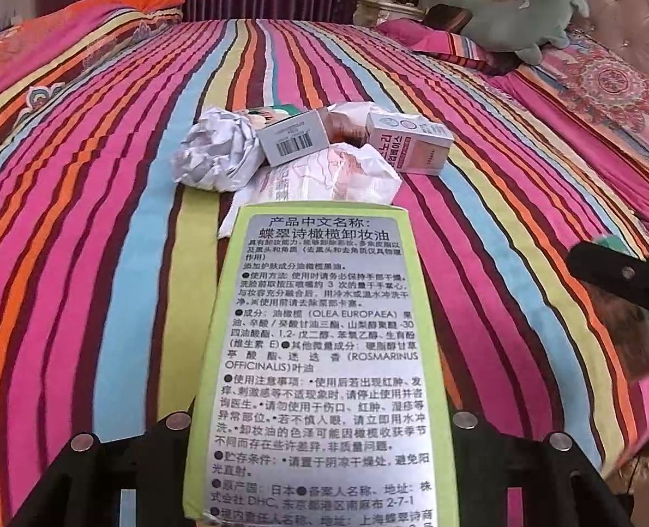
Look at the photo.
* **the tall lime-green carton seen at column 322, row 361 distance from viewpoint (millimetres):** 67
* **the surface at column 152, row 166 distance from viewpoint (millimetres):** 265
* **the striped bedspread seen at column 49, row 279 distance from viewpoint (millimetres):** 171
